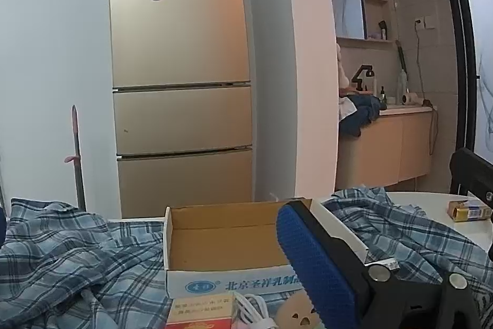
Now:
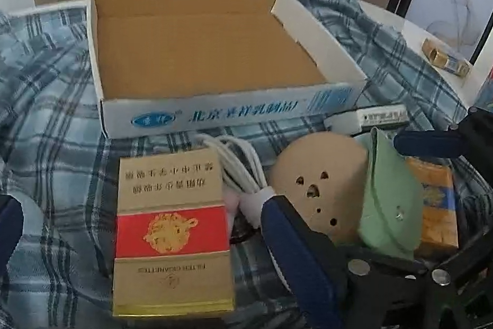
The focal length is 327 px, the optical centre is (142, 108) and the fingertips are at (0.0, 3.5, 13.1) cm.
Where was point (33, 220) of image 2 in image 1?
[110, 326]
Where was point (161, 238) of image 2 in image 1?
out of view
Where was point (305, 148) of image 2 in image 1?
[301, 296]
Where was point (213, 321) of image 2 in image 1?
out of view
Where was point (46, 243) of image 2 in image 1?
out of view
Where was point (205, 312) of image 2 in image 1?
out of view
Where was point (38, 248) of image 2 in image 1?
out of view
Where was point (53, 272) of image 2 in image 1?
out of view
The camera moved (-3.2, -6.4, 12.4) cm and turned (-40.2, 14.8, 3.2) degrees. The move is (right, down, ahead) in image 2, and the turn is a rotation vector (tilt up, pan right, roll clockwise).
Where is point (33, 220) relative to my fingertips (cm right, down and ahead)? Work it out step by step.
Same point in image 1: (110, 326)
Lens distortion: too large to triangulate
Depth by eye ~ 17.1 cm
Right of the camera ~ -6.2 cm
Down from the camera ~ 6.4 cm
From the fingertips = (right, down, depth) - fingertips = (-6.2, 6.4, 17.1) - (0.0, 3.5, 13.1) = (-6.2, 2.9, 4.0) cm
Would the fingertips close on that exact spot? no
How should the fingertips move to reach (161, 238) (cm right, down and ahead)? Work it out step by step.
Same point in image 1: out of view, so can't triangulate
Depth by eye ~ 14.7 cm
Right of the camera ~ 0.9 cm
Down from the camera ~ 6.2 cm
From the fingertips = (right, down, depth) - fingertips = (0.9, 6.2, 14.7) - (0.0, 3.5, 13.1) = (0.9, 2.7, 1.6) cm
Would the fingertips close on that exact spot? no
